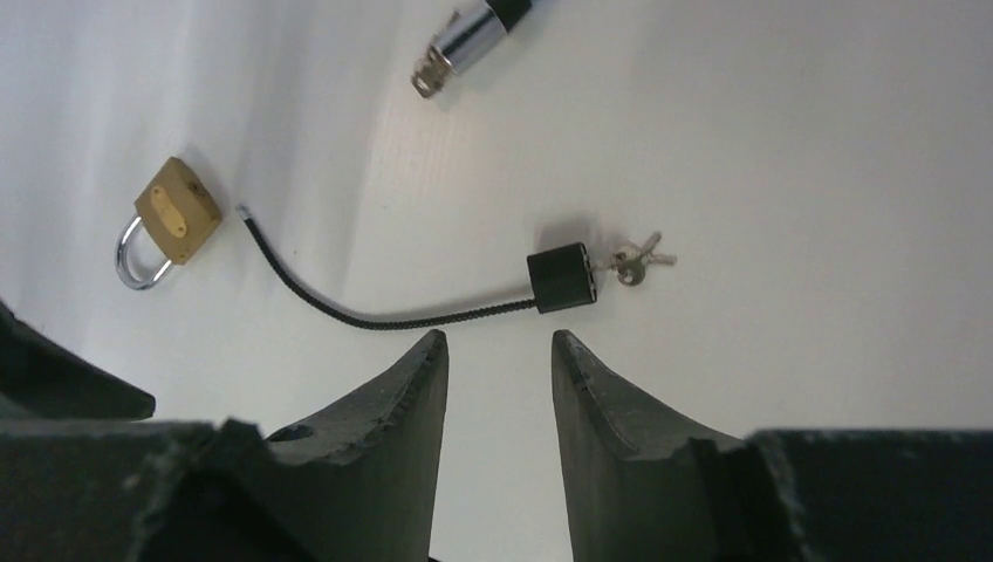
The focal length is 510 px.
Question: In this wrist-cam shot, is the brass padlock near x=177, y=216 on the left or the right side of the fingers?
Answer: For the brass padlock near x=177, y=216, it's left.

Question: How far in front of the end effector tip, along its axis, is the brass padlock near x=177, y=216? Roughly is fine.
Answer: Looks like 7 in.

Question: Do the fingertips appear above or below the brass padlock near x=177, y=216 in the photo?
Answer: In the photo, the fingertips are below the brass padlock near x=177, y=216.

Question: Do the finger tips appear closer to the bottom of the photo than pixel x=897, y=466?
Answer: No.

